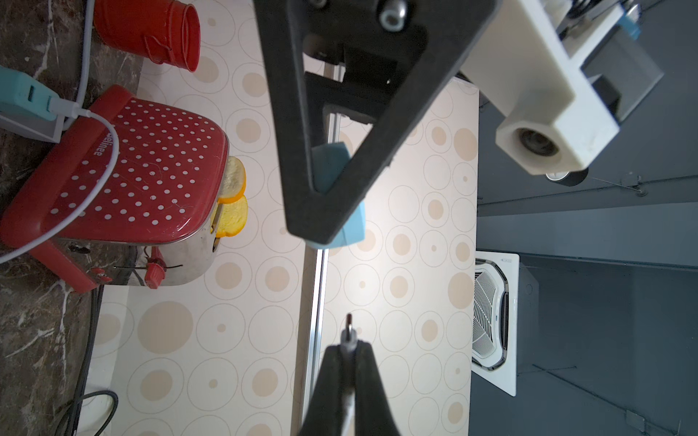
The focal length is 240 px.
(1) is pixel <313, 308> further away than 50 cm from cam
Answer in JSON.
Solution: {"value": true}
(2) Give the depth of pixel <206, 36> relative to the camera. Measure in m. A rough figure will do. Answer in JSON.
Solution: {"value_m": 0.58}
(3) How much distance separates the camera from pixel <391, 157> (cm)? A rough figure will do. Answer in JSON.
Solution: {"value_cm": 7}
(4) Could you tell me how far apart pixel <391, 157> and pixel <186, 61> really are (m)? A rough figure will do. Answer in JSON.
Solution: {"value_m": 0.54}
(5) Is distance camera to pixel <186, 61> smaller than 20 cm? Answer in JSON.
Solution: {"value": false}
